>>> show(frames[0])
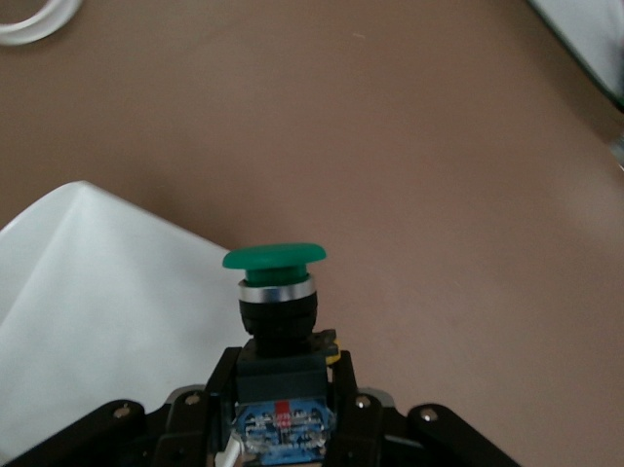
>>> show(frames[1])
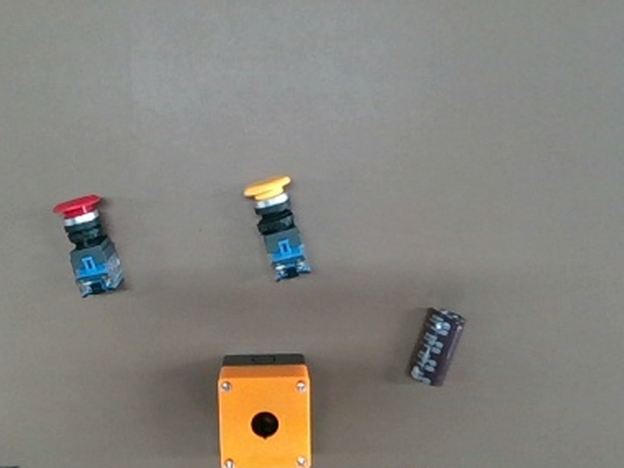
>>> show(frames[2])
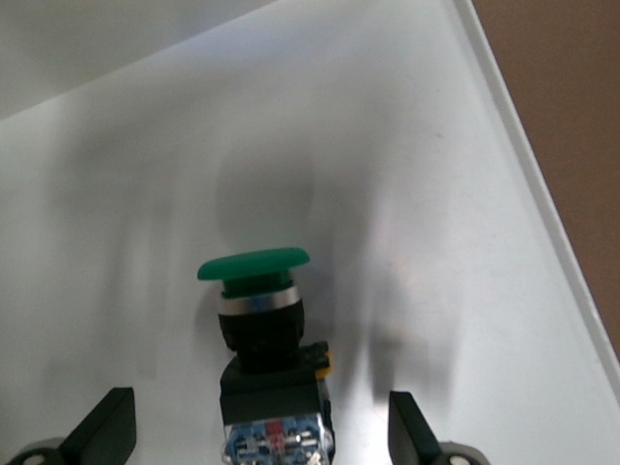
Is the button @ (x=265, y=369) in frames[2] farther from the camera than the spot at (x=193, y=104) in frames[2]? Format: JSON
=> {"estimate": false}
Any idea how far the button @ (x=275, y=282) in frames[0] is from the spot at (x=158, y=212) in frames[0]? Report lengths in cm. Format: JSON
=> {"estimate_cm": 35.1}
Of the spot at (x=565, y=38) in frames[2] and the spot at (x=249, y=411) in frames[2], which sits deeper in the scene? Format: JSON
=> {"estimate": "spot at (x=565, y=38) in frames[2]"}
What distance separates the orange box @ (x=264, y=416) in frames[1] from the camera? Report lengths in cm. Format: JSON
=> {"estimate_cm": 50.6}
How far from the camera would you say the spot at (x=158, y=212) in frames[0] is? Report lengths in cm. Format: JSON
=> {"estimate_cm": 43.9}
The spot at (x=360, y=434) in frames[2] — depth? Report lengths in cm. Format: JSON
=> {"estimate_cm": 16.8}
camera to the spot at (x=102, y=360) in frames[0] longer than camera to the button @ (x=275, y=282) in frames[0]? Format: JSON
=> {"estimate": true}
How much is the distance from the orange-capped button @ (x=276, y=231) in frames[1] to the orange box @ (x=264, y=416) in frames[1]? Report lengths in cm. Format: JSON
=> {"estimate_cm": 15.0}
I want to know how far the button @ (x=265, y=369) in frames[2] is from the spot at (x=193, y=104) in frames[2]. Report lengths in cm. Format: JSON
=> {"estimate_cm": 10.8}
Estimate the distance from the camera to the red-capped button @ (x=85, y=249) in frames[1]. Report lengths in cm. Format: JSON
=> {"estimate_cm": 49.5}
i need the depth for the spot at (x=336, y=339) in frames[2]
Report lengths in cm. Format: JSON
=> {"estimate_cm": 17.0}
